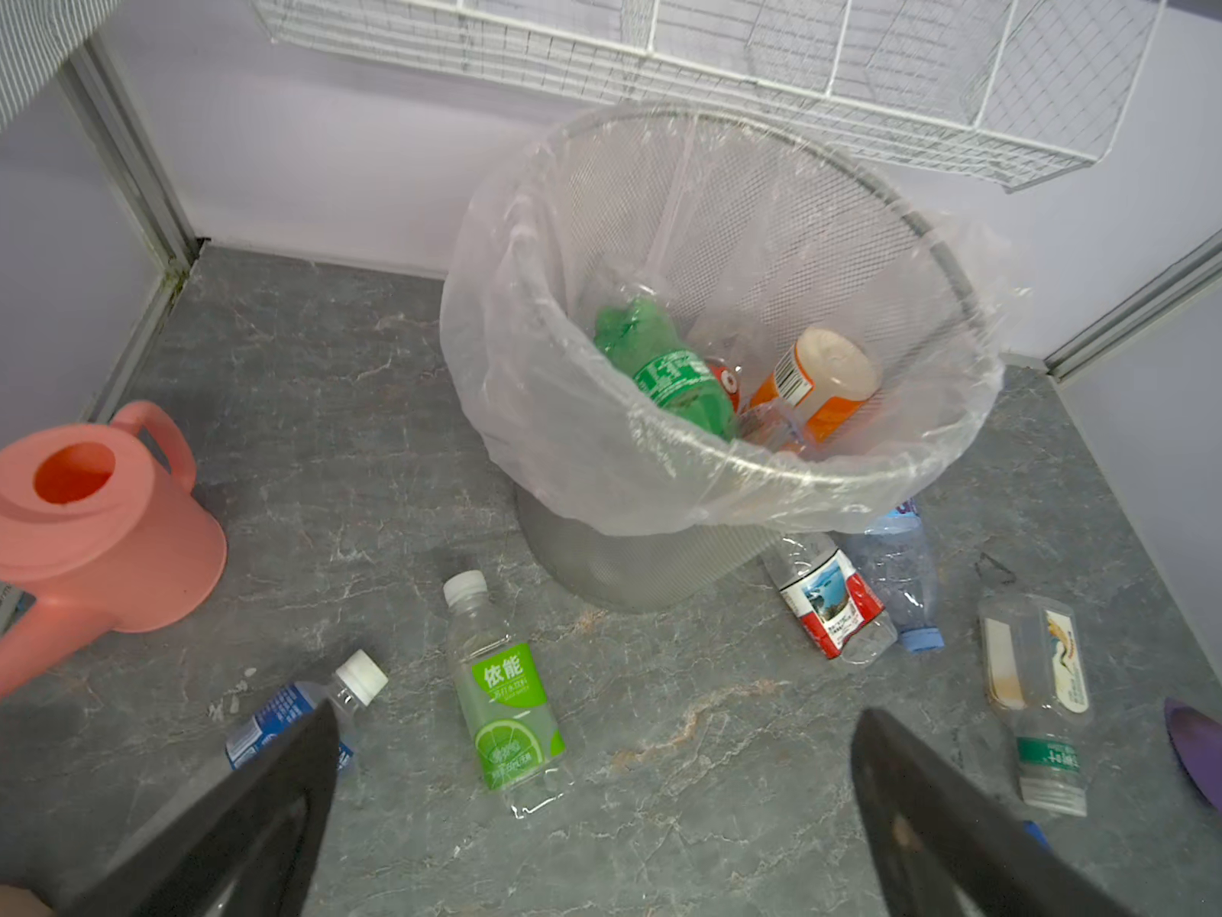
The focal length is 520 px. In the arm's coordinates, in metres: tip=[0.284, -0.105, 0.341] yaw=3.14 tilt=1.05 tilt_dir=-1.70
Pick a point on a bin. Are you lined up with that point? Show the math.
Bin: at (751, 468)
Spot straight below the gripper: (477, 788)
Gap right in the image ≈ 0.083 m
Gap up in the image ≈ 0.096 m
Image right, in the arm's axes = (cos(yaw), sin(yaw)) = (cos(3.14), sin(3.14)) = (-1.000, 0.002)
Image up, in the arm's axes = (-sin(yaw), cos(yaw)) = (-0.002, -1.000)
Move = gap right × image right + gap up × image up = 0.083 × (-1.000, 0.002) + 0.096 × (-0.002, -1.000) = (-0.083, -0.096) m
New position = tip + move = (0.284, -0.105) + (-0.083, -0.096) = (0.201, -0.201) m
Distance to move = √((-0.083)² + (-0.096)²) = 0.127 m
Lined up (within 0.02 m)? 0.127 ≥ 0.02, so no
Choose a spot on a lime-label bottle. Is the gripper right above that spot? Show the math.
Lime-label bottle: at (509, 698)
Spot straight below the gripper: (477, 788)
Gap right in the image ≈ 0.013 m
Gap up in the image ≈ 0.048 m
Image right, in the arm's axes = (cos(yaw), sin(yaw)) = (cos(3.14), sin(3.14)) = (-1.000, 0.002)
Image up, in the arm's axes = (-sin(yaw), cos(yaw)) = (-0.002, -1.000)
Move = gap right × image right + gap up × image up = 0.013 × (-1.000, 0.002) + 0.048 × (-0.002, -1.000) = (-0.013, -0.048) m
New position = tip + move = (0.284, -0.105) + (-0.013, -0.048) = (0.271, -0.153) m
Distance to move = √((-0.013)² + (-0.048)²) = 0.050 m
Lined up (within 0.02 m)? 0.050 ≥ 0.02, so no
